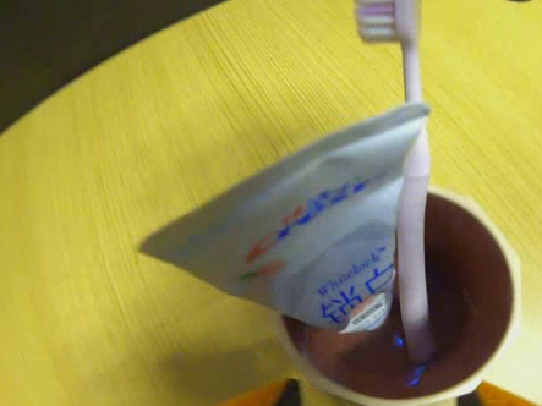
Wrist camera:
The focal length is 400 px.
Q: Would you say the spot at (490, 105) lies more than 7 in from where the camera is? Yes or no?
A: yes
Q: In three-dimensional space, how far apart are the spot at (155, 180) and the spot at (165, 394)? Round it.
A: ~7 in
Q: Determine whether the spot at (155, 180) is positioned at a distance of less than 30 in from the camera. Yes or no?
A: yes
